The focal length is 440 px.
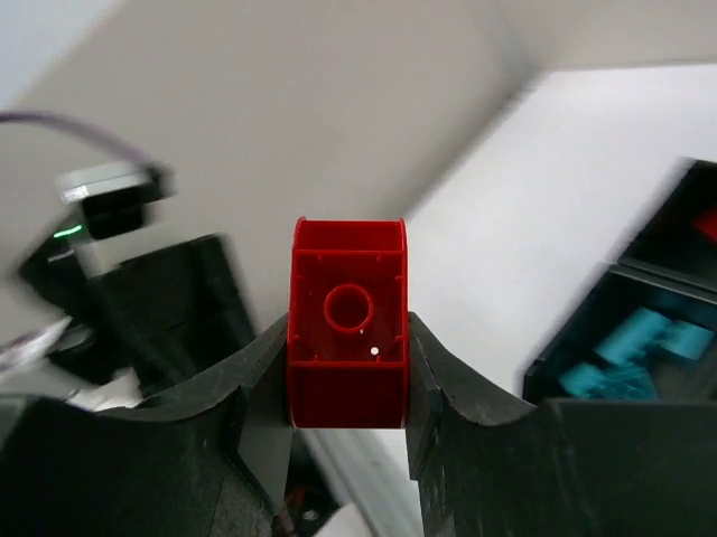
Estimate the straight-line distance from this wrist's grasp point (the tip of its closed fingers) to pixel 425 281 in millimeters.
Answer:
540

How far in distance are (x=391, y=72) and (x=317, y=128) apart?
0.177 m

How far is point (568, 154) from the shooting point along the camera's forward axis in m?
0.657

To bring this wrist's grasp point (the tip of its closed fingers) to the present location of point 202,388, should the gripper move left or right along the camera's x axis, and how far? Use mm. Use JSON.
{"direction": "left", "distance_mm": 25}

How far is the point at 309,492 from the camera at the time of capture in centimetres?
56.1

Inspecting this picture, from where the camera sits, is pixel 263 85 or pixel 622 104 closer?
pixel 622 104

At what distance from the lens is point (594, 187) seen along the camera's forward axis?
588 mm

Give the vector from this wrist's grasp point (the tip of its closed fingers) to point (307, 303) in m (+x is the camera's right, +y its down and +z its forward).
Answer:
(-0.011, -0.009, -0.028)

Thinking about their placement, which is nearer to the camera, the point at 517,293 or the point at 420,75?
the point at 517,293

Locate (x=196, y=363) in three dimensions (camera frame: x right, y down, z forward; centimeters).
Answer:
(-10.0, 5.7, 25.5)

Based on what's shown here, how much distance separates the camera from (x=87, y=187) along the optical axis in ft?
0.811

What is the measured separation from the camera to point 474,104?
90.6cm

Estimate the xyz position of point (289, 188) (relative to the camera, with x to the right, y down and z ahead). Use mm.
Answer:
(-141, -138, 789)

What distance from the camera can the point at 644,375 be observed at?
0.383 meters

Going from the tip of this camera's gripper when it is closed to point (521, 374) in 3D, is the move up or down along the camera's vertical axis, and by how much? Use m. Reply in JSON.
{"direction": "down", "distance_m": 0.084}

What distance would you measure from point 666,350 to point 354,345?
38.5cm

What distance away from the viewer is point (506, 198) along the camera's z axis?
68.2 centimetres

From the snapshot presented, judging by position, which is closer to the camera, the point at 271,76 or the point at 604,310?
the point at 604,310

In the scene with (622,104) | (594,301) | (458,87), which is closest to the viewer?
(594,301)

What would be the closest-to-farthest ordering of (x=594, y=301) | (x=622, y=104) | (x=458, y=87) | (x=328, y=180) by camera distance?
(x=594, y=301) → (x=622, y=104) → (x=328, y=180) → (x=458, y=87)

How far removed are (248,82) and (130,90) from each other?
0.174 m

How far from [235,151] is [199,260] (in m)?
0.500

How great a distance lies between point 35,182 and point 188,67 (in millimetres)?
279

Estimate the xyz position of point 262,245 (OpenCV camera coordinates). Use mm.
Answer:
(-192, -36, 799)

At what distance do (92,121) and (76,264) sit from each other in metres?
0.436

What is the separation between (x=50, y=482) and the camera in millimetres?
36

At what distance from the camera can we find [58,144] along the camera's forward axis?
629mm
